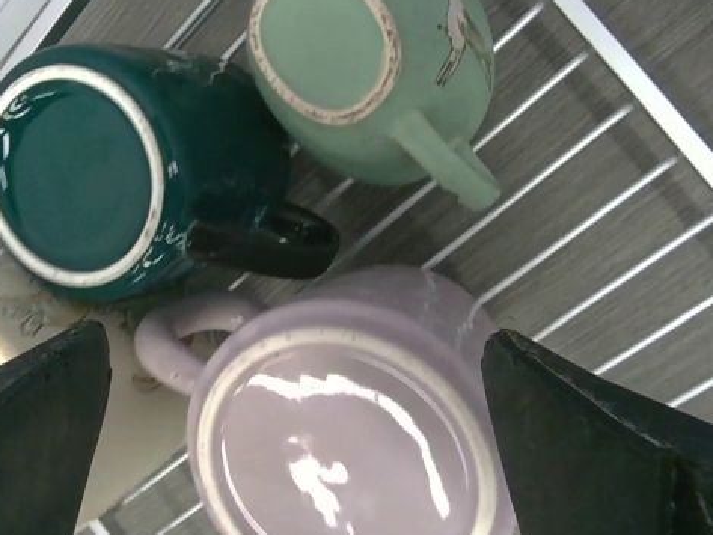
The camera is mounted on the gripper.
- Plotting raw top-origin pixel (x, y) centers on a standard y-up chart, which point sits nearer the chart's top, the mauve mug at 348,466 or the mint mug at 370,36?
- The mauve mug
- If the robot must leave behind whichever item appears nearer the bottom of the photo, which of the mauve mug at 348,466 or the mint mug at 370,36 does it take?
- The mint mug
